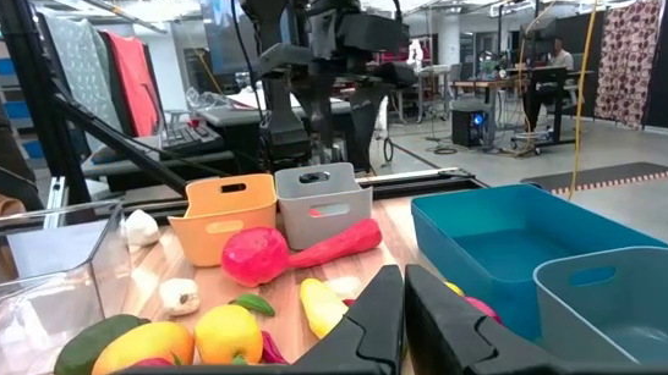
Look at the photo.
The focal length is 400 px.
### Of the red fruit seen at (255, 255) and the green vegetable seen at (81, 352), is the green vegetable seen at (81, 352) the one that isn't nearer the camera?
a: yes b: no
b: no

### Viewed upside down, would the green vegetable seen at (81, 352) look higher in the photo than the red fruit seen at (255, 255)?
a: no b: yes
b: yes

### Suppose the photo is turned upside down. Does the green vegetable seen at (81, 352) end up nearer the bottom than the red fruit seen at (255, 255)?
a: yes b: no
b: no

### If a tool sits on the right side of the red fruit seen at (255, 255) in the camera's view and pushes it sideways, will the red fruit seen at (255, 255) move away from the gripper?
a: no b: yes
b: yes

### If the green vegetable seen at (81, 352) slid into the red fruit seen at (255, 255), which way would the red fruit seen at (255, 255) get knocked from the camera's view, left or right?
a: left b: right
b: right

